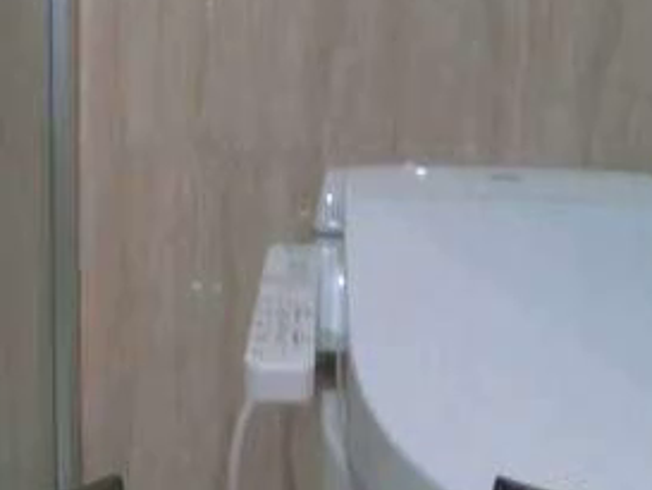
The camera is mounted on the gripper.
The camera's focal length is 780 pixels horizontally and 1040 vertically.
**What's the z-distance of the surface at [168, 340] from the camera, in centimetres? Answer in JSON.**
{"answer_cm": 121.9}

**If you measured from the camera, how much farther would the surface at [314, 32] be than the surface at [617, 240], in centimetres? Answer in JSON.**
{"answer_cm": 34.2}

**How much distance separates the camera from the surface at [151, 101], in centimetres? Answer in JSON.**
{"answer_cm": 118.7}

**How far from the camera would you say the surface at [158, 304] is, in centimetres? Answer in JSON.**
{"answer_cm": 121.4}

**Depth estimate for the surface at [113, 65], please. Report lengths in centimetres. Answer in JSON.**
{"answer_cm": 118.1}

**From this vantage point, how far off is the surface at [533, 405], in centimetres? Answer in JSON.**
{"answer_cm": 63.8}

